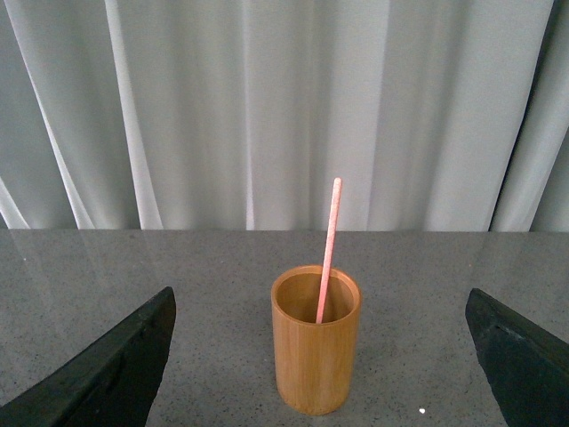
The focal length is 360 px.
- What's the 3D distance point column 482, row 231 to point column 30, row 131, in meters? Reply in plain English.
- Between point column 482, row 231 and point column 30, row 131, the distance is 0.827 meters.
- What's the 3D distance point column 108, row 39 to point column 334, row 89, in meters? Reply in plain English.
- Between point column 108, row 39 and point column 334, row 89, the distance is 0.347 meters.
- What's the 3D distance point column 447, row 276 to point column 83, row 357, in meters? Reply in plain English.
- Between point column 447, row 276 and point column 83, row 357, the distance is 0.566 meters.
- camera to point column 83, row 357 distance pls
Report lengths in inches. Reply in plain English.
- The z-distance from the camera to point column 83, row 357 is 2.8 inches.
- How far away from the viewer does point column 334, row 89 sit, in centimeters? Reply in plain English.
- Point column 334, row 89 appears at a camera distance of 54.6 centimeters.
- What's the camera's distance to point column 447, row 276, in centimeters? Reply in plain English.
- From where the picture was taken, point column 447, row 276 is about 55.0 centimeters away.
